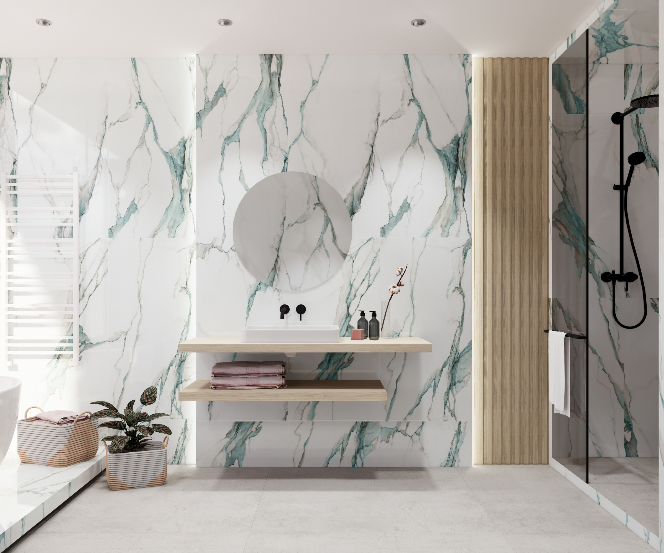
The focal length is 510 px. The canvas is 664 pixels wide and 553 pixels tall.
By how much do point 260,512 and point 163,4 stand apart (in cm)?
274

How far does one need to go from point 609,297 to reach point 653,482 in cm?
105

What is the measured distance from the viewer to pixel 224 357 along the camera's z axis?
3.29 m

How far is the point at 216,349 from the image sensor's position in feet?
9.37

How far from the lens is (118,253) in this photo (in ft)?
11.1

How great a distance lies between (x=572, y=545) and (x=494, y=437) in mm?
1060

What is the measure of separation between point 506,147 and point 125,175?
253 cm

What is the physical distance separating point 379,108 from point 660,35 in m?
1.59

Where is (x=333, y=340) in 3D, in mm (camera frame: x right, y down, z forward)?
(7, 369, 2924)

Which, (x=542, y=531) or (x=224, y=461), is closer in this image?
(x=542, y=531)

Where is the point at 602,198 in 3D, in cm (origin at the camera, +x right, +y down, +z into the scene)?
(157, -45, 295)

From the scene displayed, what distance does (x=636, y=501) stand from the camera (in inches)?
101

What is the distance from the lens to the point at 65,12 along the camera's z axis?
2.82 meters

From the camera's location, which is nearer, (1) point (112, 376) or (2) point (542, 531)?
(2) point (542, 531)

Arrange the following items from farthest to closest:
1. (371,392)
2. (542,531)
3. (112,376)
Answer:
(112,376), (371,392), (542,531)

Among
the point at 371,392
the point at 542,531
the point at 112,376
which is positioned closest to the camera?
the point at 542,531

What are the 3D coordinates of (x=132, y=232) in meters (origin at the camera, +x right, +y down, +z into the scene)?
(-1.33, -0.29, 3.38)

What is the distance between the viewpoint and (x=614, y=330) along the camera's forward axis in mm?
3105

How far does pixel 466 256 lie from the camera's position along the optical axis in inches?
130

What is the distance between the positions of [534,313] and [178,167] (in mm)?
2547

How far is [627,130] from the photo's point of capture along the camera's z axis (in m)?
3.07

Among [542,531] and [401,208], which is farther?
[401,208]

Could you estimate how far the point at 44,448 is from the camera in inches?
118
